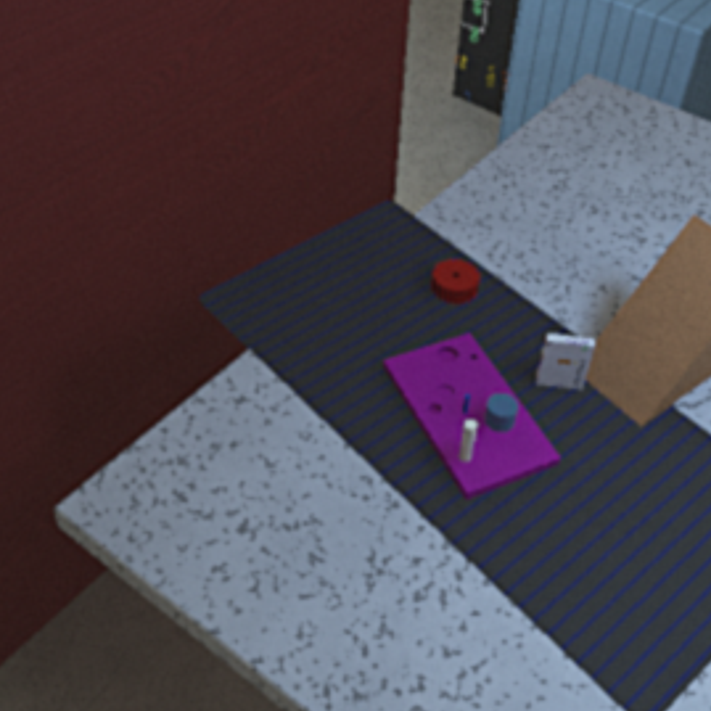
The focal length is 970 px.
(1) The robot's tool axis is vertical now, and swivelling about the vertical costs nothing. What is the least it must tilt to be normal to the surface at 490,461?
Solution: ~0°
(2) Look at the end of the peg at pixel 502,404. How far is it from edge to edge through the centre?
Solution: ~0.026 m
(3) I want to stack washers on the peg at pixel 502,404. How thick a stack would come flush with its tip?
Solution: ~0.021 m
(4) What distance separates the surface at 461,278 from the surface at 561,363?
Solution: ~0.148 m
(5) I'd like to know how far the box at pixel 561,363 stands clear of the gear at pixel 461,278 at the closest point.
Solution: ~0.113 m
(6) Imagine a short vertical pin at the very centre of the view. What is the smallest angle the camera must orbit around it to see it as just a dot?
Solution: ~43°
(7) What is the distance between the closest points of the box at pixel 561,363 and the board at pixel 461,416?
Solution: ~0.031 m
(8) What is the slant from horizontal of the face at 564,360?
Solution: ~90°
